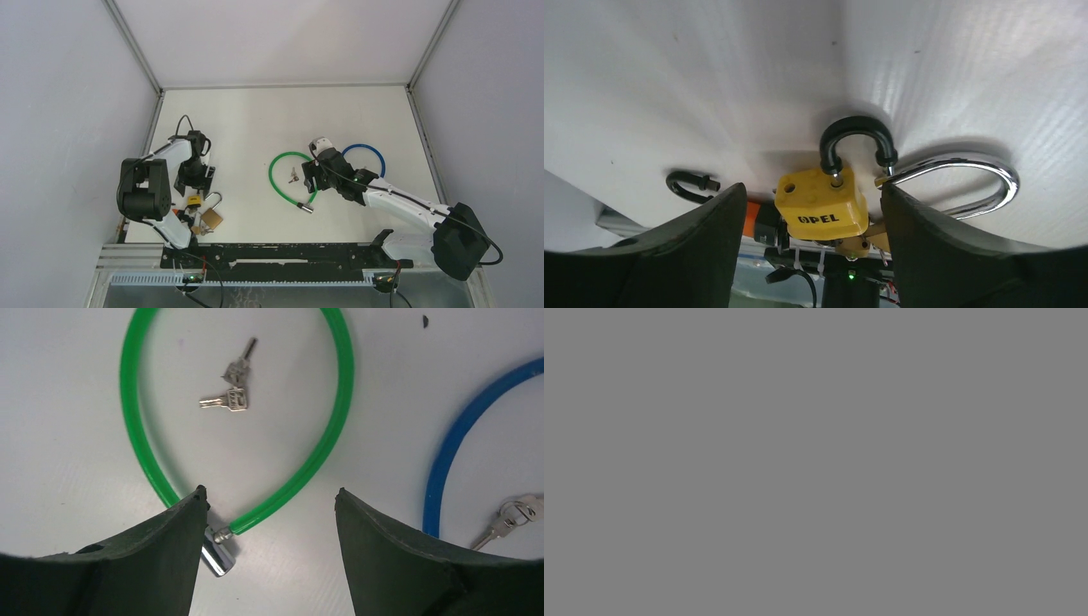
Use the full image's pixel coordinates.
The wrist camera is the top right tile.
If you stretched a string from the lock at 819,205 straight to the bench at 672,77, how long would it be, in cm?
9.1 centimetres.
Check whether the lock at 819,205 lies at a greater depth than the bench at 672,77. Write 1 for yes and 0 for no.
1
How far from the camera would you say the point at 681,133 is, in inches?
6.0 inches.
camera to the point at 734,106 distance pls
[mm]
128 millimetres.
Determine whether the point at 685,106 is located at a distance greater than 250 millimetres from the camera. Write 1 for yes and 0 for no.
0
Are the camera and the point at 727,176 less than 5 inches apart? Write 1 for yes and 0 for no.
0
